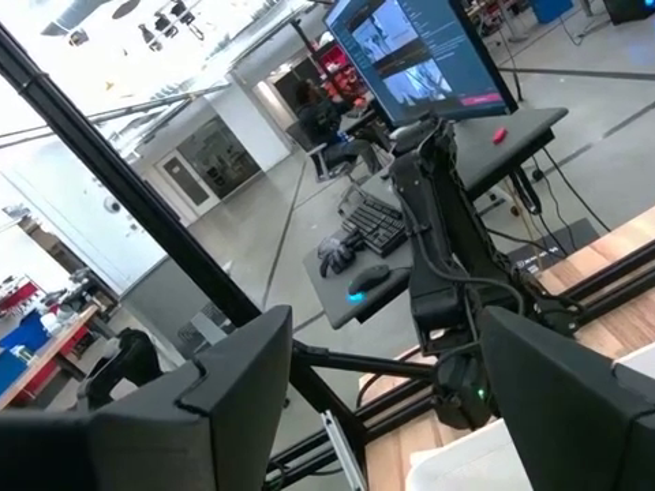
1. Tell me how far into the scene the spot at x=457, y=74 sits, measured from the camera. In centimeters, please.
96.9 centimetres.
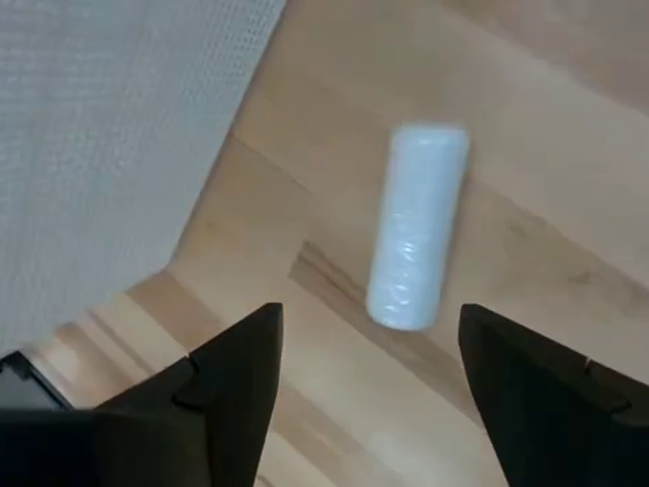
2. Tell me how far into the scene the spot at x=119, y=227 sits, measured from the camera. In centimeters, please.
18.2 centimetres.
